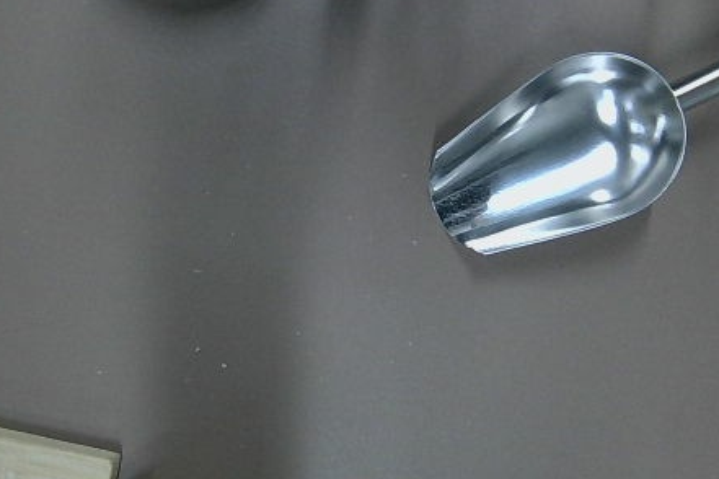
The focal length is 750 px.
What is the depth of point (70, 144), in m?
0.482
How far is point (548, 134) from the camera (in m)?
0.449
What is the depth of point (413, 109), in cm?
47.6
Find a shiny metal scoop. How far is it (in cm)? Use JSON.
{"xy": [555, 152], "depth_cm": 45.0}
